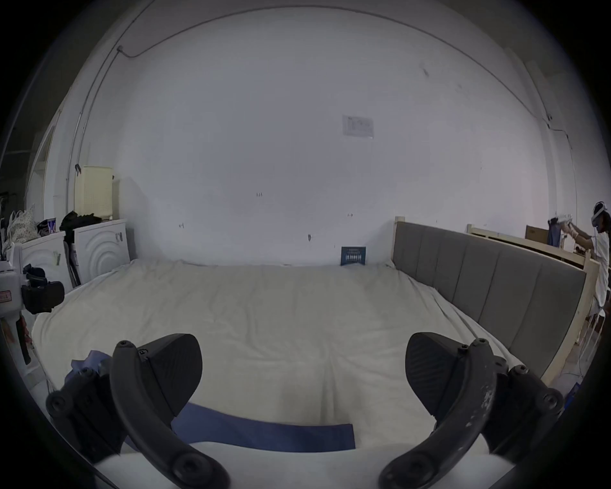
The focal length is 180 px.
So how far away from us is point (405, 170) in this picture in cm? Roughly is fine. Leave out the unit. -> 114
Please compute the straight-line distance between point (295, 397) and point (279, 330). Answer in cm. Roughly is fine. Leave out the unit. -> 24
Not the pixel distance, the real one: how far is point (323, 108) from point (251, 360) in cm? Roughly is fine. Leave out the unit. -> 143
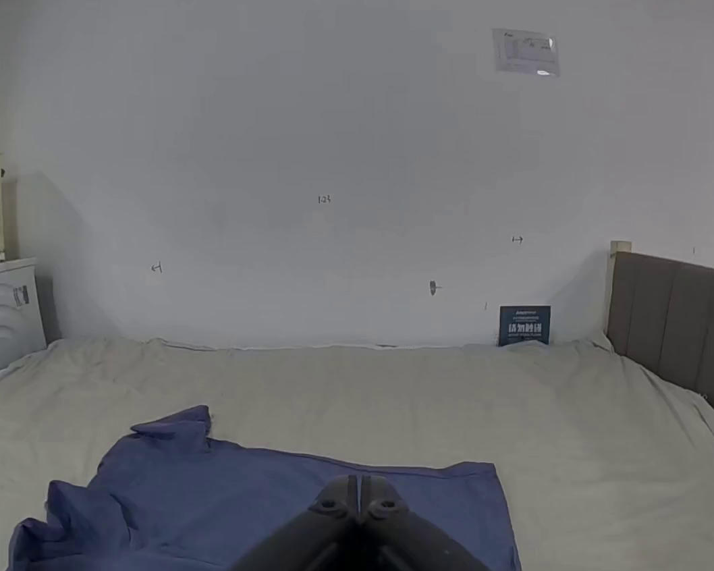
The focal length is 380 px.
So how far away from us is point (51, 422) in this picture in cm? Roughly is fine. Leave out the unit. -> 62
Please compute the straight-line distance between point (148, 318) and point (587, 223). Answer in cm. Roughly is fine. Leave out the unit. -> 160
Not the pixel distance, the real one: how far is point (459, 234) from point (205, 295) in cm? Roughly is fine. Leave out the unit. -> 88
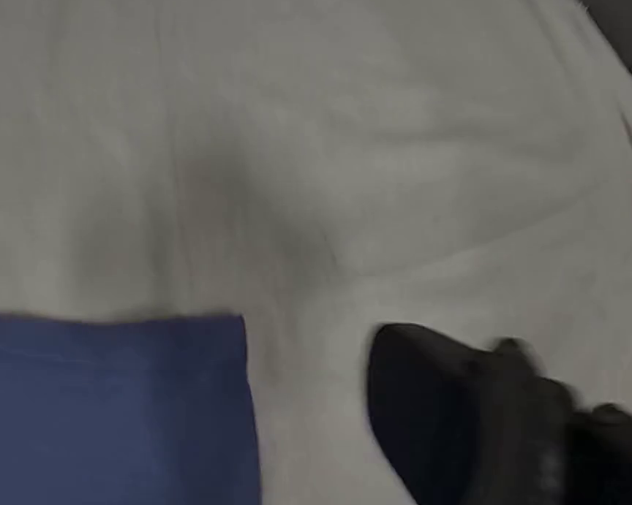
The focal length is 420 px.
So how far away from us is point (226, 156) in this picture in cm? Roughly is fine. Leave out the unit. -> 23
Please compute the straight-line distance between point (226, 156) and point (71, 427). Answer in cm. Roughly is fine. Leave out the unit. -> 17
Not the pixel distance, the real one: how far is point (359, 47) from point (213, 386) in cm? Roughly is fine. Leave out the unit. -> 26
